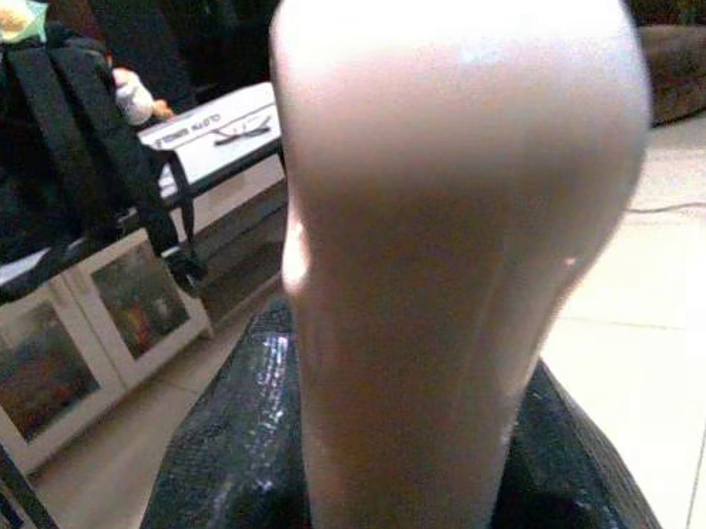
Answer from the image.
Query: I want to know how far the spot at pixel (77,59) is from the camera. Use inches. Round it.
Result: ~29 in
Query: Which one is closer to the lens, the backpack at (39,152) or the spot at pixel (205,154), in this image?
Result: the backpack at (39,152)
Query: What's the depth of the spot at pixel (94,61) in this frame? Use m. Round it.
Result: ~0.76 m
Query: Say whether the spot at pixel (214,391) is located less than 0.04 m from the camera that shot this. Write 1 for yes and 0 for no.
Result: 0
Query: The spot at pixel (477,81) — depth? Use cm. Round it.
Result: ~5 cm
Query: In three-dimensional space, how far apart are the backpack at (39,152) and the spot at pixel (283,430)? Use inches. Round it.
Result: ~33 in
